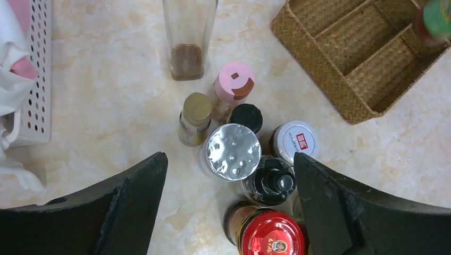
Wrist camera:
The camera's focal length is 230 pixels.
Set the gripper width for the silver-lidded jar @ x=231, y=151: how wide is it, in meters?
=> around 0.059 meters
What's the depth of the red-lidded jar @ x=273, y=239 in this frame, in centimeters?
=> around 22.9 centimeters
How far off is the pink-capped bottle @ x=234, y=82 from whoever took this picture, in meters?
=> around 0.288 meters
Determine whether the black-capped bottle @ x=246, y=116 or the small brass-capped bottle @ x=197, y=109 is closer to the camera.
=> the small brass-capped bottle
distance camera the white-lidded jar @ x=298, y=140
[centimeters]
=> around 30.0 centimeters
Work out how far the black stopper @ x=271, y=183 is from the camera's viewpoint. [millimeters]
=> around 252 millimeters
